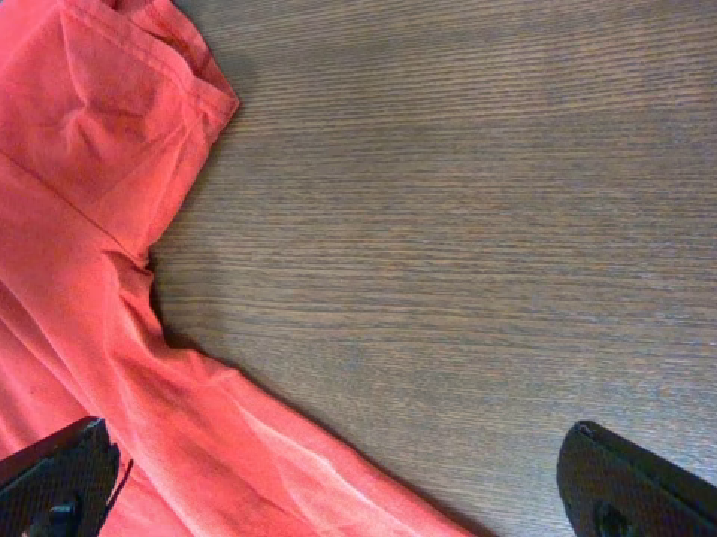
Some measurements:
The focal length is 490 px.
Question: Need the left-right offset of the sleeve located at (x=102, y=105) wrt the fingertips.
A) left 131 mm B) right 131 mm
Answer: A

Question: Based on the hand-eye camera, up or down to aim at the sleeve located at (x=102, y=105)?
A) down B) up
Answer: B

